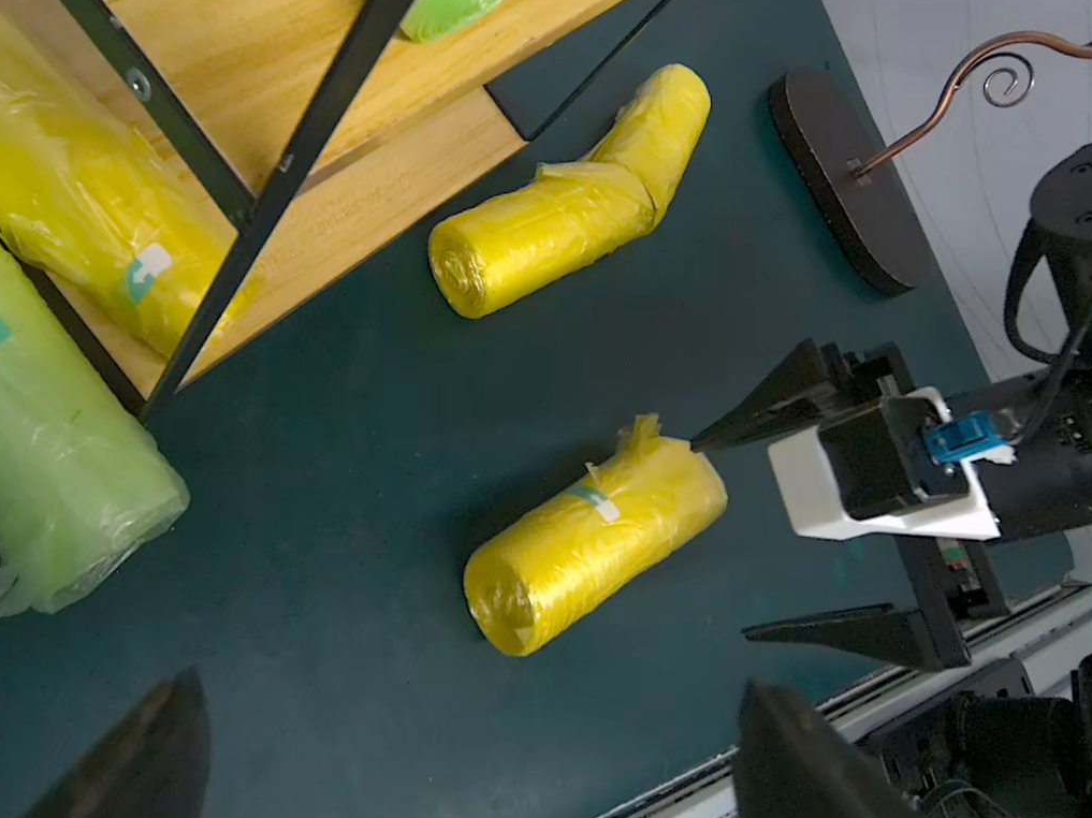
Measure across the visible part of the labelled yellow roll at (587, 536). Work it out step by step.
Actual span ~ 4.8 cm
Edge pixels: (554, 496), (625, 583)
Span in the image = sqrt((625 - 554)**2 + (583 - 496)**2) = 112 px
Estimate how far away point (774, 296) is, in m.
0.549
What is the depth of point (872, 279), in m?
0.628
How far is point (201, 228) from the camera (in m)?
0.263
